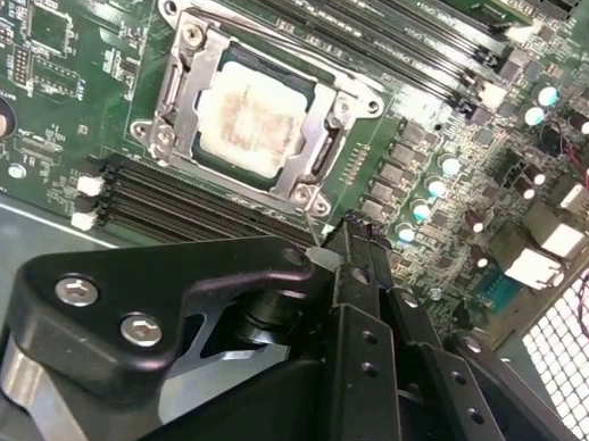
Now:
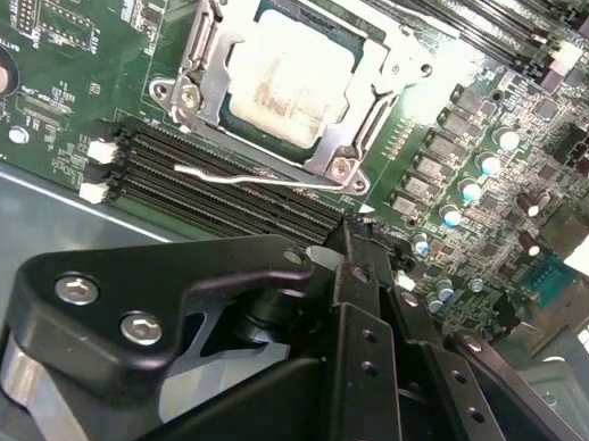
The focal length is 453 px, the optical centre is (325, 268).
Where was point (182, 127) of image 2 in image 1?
[160, 162]
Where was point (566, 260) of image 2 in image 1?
[507, 272]
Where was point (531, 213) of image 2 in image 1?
[476, 229]
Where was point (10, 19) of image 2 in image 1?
[7, 73]
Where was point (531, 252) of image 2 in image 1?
[480, 264]
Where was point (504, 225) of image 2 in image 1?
[456, 240]
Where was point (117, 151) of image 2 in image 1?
[103, 185]
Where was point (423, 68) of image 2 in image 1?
[370, 105]
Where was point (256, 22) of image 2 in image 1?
[219, 71]
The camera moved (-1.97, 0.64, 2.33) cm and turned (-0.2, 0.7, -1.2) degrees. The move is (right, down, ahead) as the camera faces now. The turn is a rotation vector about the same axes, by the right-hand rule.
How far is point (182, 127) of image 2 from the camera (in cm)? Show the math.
Same point in image 1: (160, 162)
Lens distortion: small
Corrected for the turn = (160, 162) rotated by (0.2, -0.7, 1.2) degrees = (156, 156)
Parallax in y = 156 − 127 = 29 px
Pixels from centre = 156 − 268 = -112 px
Depth = (focal length × move down − pixels from centre × move ahead) / parallax = (453 × 0.64 − (-112) × 2.33) / 29 = (289.92 − (-260.96)) / 29 = 550.88 / 29 = 19.0 cm
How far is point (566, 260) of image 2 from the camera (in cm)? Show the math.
Same point in image 1: (507, 272)
Lens distortion: small
Corrected for the turn = (507, 272) rotated by (0.2, -0.7, 1.2) degrees = (500, 274)
Parallax in x = 500 − 566 = -66 px
Pixels from centre = 500 − 325 = 175 px
Depth = (focal length × move right − pixels from centre × move ahead) / parallax = (453 × (-1.97) − 175 × 2.33) / (-66) = (-892.41 − 407.75) / (-66) = -1300.16 / (-66) = 19.7 cm
